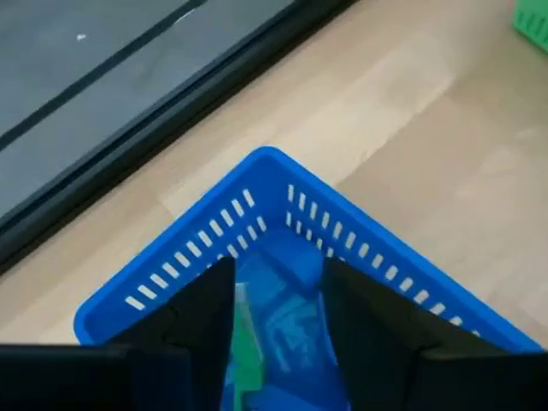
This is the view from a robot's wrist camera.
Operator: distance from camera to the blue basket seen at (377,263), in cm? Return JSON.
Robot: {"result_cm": 16.0}
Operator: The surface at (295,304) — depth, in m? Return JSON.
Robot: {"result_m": 0.188}
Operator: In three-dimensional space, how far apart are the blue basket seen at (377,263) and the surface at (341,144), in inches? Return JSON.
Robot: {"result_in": 3.7}
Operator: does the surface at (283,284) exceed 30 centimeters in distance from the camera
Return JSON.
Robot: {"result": false}
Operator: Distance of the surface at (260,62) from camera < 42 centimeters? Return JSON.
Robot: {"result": true}
